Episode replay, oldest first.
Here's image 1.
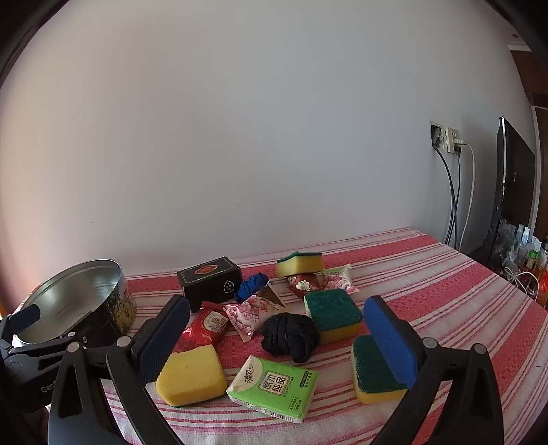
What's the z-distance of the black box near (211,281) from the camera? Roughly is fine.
31 cm
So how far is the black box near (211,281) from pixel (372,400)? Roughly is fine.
27 cm
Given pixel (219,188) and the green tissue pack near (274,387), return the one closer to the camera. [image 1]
the green tissue pack near (274,387)
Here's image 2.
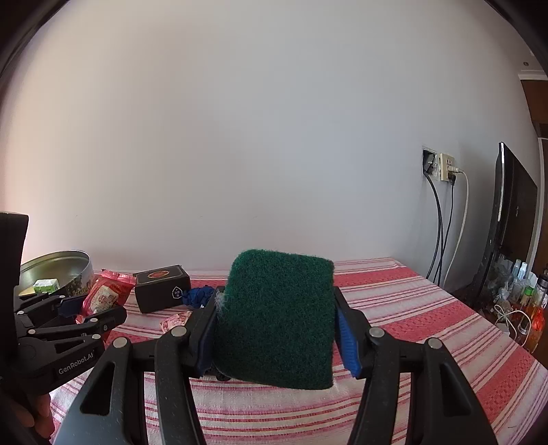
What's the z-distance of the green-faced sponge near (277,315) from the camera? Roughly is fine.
10 cm
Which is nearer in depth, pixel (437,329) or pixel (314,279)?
pixel (314,279)
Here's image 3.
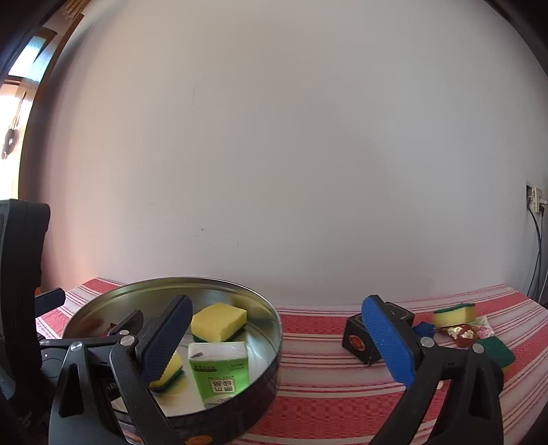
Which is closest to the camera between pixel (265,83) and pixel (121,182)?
pixel (265,83)
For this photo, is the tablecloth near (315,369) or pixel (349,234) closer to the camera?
the tablecloth near (315,369)
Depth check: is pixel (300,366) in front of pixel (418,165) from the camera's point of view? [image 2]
yes
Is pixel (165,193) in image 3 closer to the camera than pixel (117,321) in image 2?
no
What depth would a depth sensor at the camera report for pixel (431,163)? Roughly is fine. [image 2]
49 cm
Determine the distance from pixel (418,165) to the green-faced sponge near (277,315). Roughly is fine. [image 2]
60 cm
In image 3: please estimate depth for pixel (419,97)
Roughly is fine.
29 cm
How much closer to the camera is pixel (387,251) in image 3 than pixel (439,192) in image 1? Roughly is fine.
17 cm
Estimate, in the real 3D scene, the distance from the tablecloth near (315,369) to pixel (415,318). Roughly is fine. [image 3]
22 cm
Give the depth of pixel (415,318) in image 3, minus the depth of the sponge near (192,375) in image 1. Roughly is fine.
12 cm
